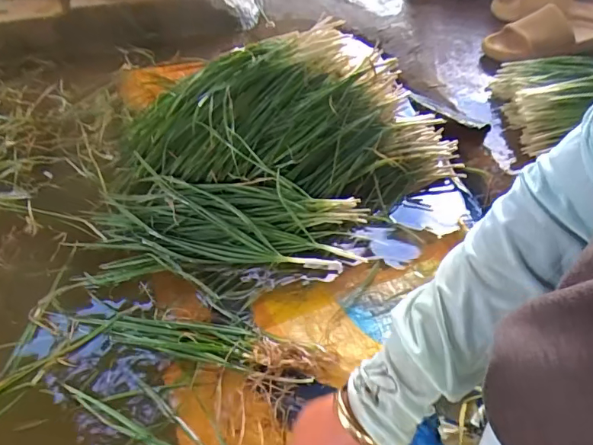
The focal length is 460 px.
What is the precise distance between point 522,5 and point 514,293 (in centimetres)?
97.3

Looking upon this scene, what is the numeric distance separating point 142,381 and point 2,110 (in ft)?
2.26

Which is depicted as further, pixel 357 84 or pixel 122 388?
pixel 357 84

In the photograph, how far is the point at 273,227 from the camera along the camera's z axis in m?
0.64

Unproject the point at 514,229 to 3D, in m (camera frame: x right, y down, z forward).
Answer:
(0.152, 0.005, 0.322)

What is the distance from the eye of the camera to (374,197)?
691 mm

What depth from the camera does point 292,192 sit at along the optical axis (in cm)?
64.5

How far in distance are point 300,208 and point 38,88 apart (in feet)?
2.44

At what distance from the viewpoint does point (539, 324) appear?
0.668 ft

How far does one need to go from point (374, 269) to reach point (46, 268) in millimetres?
441

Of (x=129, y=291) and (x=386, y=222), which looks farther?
(x=386, y=222)

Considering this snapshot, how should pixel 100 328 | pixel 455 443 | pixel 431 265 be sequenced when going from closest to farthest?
pixel 455 443 < pixel 100 328 < pixel 431 265

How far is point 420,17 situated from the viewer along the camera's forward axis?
1100mm

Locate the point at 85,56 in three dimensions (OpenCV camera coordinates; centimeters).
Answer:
(-50.3, -39.6, 110.2)

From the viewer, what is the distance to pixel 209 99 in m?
0.69

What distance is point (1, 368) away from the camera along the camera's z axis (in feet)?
1.70

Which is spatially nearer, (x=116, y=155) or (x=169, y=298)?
(x=169, y=298)

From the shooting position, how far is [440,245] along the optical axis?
65.4 centimetres

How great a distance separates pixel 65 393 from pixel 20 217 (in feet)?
1.04

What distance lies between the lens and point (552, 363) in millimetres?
183

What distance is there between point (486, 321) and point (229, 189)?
415mm

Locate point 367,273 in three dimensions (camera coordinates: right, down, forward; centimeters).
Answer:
(9.7, 7.0, 62.9)

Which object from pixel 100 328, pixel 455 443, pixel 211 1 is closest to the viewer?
pixel 455 443
